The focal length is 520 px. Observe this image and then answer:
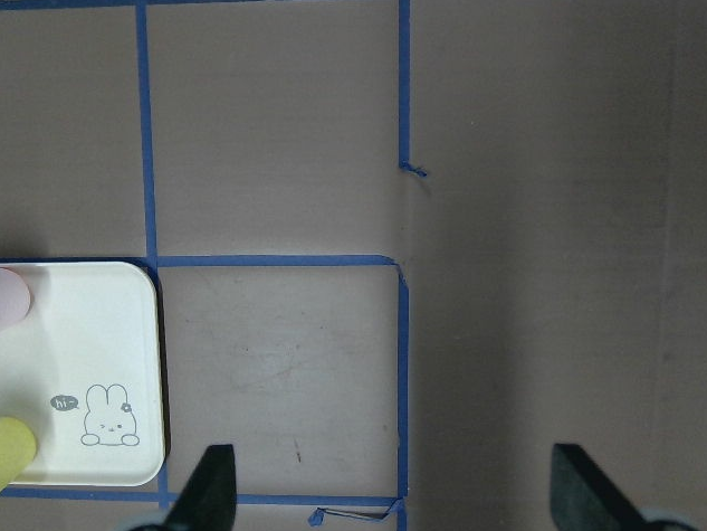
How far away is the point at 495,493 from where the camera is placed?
1.649ft

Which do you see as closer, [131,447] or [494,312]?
[494,312]

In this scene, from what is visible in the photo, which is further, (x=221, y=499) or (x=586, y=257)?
(x=586, y=257)

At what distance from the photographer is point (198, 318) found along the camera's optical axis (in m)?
0.501

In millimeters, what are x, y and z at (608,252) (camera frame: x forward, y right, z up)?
(473, 235, 12)

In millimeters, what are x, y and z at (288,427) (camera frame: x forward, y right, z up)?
(507, -63, -159)

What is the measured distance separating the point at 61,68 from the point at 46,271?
0.192 m

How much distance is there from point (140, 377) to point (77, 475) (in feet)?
0.411

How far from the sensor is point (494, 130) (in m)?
0.467

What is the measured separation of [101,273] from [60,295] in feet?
0.155

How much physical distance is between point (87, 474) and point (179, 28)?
0.444 m

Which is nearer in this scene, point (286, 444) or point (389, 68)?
point (389, 68)

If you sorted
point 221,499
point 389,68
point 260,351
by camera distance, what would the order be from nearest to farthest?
point 221,499, point 389,68, point 260,351

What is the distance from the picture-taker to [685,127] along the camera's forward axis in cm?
45.8

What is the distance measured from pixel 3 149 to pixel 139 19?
18.0 cm

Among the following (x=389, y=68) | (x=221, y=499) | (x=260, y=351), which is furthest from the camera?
(x=260, y=351)

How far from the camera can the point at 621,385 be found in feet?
1.592

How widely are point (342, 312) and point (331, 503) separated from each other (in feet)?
0.632

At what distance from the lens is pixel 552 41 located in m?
0.457

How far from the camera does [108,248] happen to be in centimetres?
50.0

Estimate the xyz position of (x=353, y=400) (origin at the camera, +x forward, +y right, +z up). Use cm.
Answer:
(50.1, 0.0, -13.1)

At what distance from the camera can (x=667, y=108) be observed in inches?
17.99

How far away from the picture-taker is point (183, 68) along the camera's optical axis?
1.568 feet
